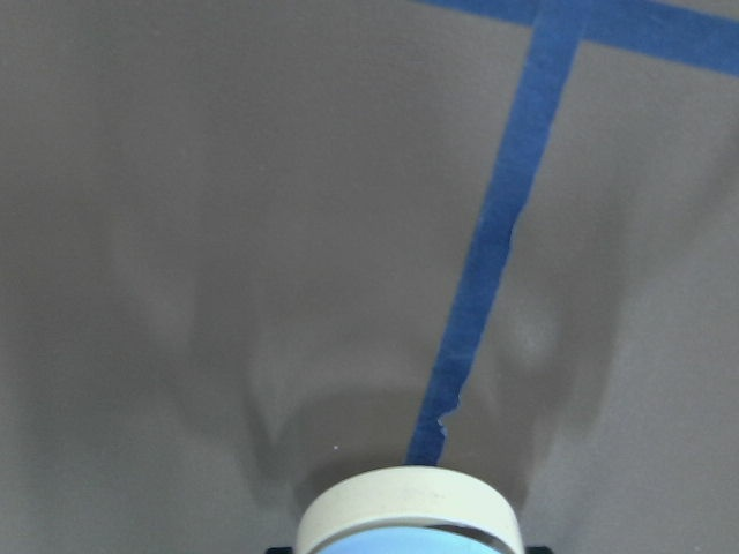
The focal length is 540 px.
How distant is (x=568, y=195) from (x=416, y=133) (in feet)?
0.132

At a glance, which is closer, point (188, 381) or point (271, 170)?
point (271, 170)

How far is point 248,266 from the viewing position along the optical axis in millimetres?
144

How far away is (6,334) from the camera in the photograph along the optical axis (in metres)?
0.157

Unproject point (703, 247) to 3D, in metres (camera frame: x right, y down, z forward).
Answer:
(0.083, -0.008, 0.133)

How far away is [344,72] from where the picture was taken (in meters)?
0.124

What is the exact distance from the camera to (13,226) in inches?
5.68

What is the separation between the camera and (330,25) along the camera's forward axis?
12.0 cm

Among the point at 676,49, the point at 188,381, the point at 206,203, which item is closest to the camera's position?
the point at 676,49

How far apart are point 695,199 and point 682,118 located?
0.79 inches

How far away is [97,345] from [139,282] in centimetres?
2.6

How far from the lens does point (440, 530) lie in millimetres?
126

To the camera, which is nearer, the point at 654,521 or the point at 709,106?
the point at 709,106

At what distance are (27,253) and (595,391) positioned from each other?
16.2 cm

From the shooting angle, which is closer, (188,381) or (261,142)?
(261,142)

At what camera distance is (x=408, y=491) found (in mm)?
133

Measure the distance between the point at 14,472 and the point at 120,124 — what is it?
12.6 cm

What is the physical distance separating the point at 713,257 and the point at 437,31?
8.8 cm

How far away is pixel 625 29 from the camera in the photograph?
0.116 m

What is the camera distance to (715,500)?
0.532ft

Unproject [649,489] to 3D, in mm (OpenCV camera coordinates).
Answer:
(85, 64, 162)

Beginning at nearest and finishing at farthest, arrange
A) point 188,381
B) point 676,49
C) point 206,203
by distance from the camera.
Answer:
point 676,49
point 206,203
point 188,381

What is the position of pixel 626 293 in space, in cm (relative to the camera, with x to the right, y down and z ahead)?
(6.7, 0.4, 13.9)
